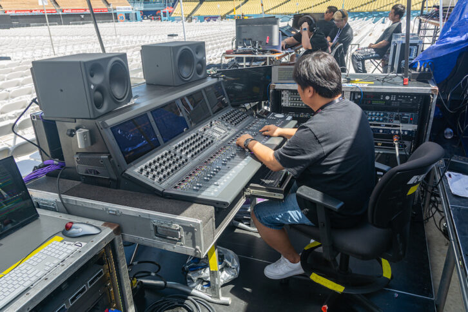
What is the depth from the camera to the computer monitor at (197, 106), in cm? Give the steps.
Edge pixels: (190, 94), (201, 121)
True size across the line of sight ≈ 18.6 cm
Size in the image = √((201 - 190)² + (121 - 94)²) = 29 px
Focal length ≈ 330 px
Depth = focal length × true size / size in the image = 330 × 18.6 / 29 = 211.7 cm
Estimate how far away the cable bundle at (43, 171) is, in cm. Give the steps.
Edge pixels: (23, 179), (63, 162)
True size across the line of sight ≈ 23.4 cm
Size in the image = √((63 - 23)² + (179 - 162)²) = 43 px
Depth = focal length × true size / size in the image = 330 × 23.4 / 43 = 179.6 cm
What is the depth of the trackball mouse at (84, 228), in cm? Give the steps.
Edge pixels: (63, 229), (101, 231)
True size across the line of sight ≈ 15.6 cm
Size in the image = √((101 - 63)² + (231 - 229)²) = 38 px
Depth = focal length × true size / size in the image = 330 × 15.6 / 38 = 135.5 cm
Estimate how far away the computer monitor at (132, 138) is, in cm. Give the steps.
Edge pixels: (127, 120), (144, 155)
True size across the line of sight ≈ 18.6 cm
Size in the image = √((144 - 127)² + (155 - 120)²) = 39 px
Depth = focal length × true size / size in the image = 330 × 18.6 / 39 = 157.4 cm
